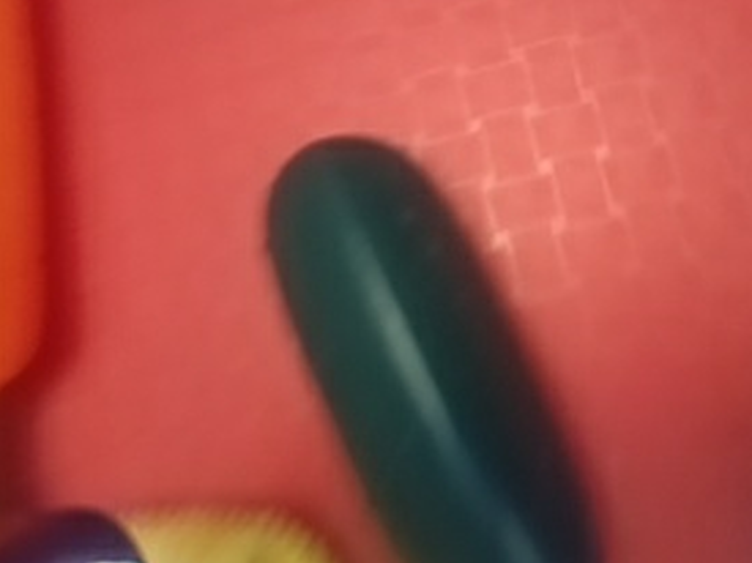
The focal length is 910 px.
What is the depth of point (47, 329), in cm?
12.9
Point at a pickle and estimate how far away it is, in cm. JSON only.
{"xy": [438, 397], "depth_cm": 10.9}
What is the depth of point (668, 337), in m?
0.120
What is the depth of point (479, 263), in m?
0.122
